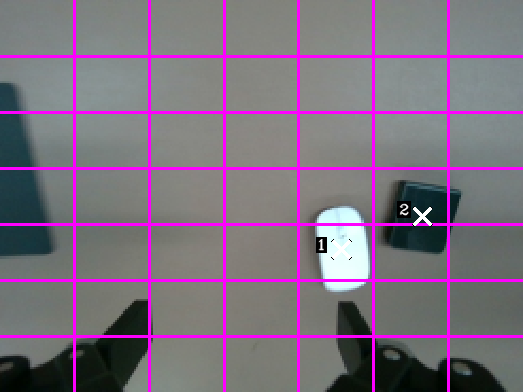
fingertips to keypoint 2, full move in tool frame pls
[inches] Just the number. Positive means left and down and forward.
[-8, -1, 9]
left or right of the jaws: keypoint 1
right
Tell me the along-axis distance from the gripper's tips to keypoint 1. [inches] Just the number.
8
